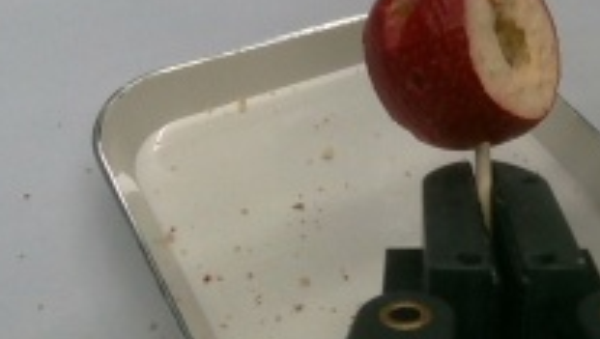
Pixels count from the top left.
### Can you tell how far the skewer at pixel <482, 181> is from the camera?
Somewhere near 0.09m.

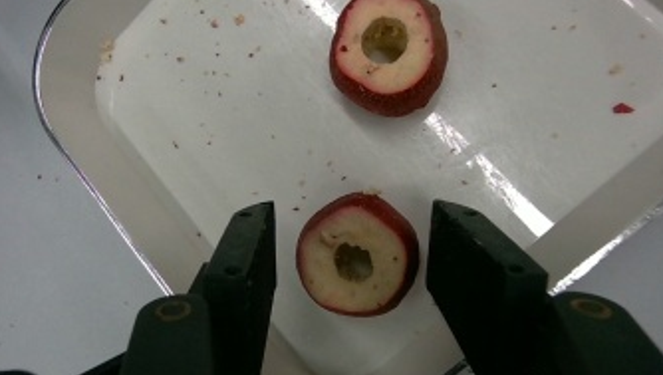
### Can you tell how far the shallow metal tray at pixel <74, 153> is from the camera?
Somewhere near 0.13m.

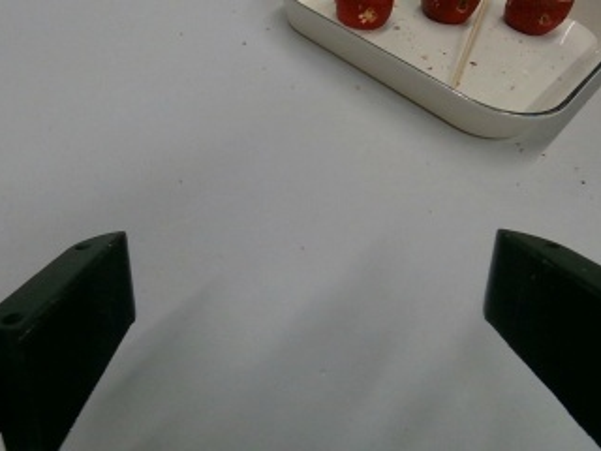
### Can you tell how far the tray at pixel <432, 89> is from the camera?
Somewhere near 0.17m.

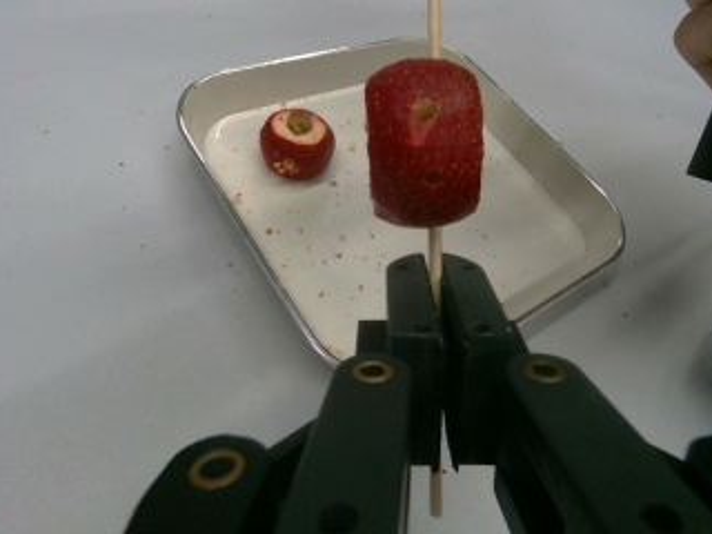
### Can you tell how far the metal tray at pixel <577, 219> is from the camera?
Somewhere near 0.22m.

